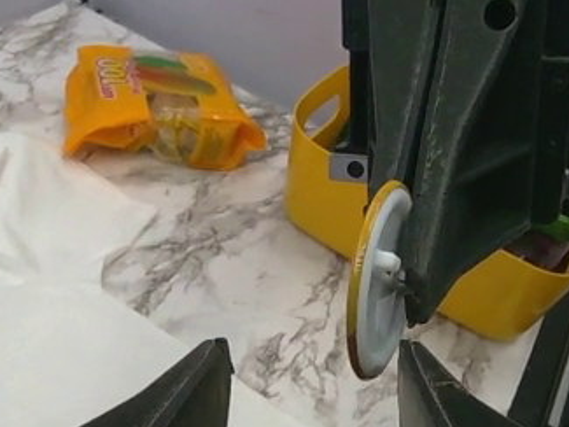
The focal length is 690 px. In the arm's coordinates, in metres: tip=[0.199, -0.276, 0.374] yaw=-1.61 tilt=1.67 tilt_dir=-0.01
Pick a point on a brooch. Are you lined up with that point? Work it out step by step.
Brooch: pixel (379, 280)
Going straight down, the gripper lands: below the image
Offset right in the image ≈ 0.011 m
Offset up in the image ≈ 0.009 m
Image right, in the arm's axes = (cos(yaw), sin(yaw)) = (cos(-1.61), sin(-1.61)) = (-0.039, -0.999)
Image up, in the arm's axes = (-sin(yaw), cos(yaw)) = (0.999, -0.039)
Move = offset right × image right + offset up × image up = 0.011 × (-0.039, -0.999) + 0.009 × (0.999, -0.039) = (0.009, -0.011) m
Target = tip + move = (0.199, -0.276) + (0.009, -0.011) = (0.208, -0.287) m
Distance to move = √(0.009² + (-0.011)²) = 0.014 m
Lined up (within 0.02 m)? 0.014 < 0.02, so yes
